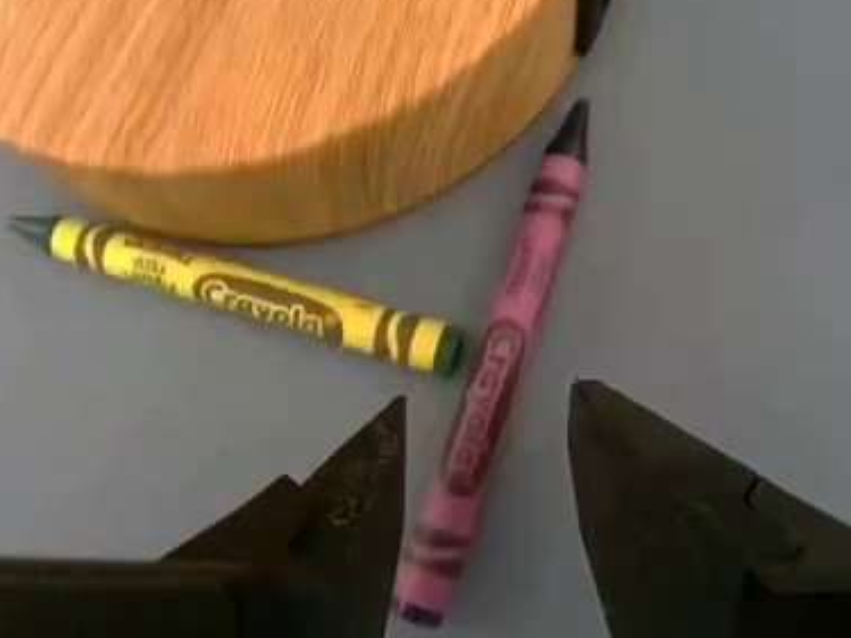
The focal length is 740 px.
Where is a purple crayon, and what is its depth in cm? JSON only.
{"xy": [434, 555], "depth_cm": 11.5}
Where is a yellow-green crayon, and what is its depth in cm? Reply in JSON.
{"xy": [409, 339], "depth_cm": 12.4}
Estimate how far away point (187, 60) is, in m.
0.12
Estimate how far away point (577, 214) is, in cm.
13.3
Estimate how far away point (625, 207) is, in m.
0.13
